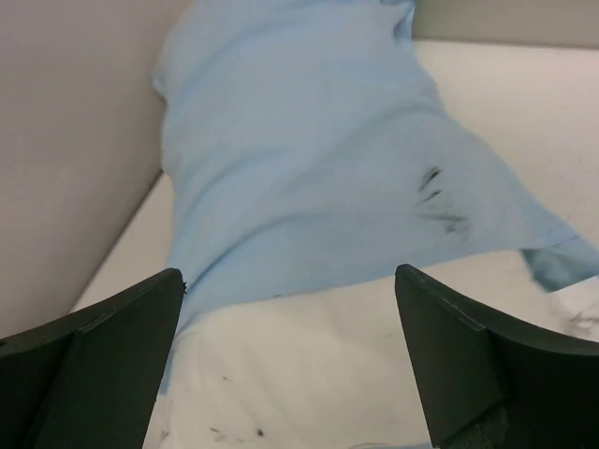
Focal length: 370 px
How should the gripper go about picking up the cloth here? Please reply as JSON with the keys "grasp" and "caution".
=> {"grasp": "pinch a loose edge or fold between the two fingers and lift slowly", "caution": "avoid catching the pale material underneath"}
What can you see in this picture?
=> I can see a light blue cloth, a pale off-white surface with small dark marks, a greyish surface along the left side, and two dark gripper fingers.
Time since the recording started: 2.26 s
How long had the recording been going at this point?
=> The recording had been going for 2.26 s.
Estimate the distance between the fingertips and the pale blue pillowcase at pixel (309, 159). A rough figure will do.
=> Distance is 0.17 m.
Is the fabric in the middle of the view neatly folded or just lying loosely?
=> It is lying loosely, spread out with uneven edges and some wrinkles.
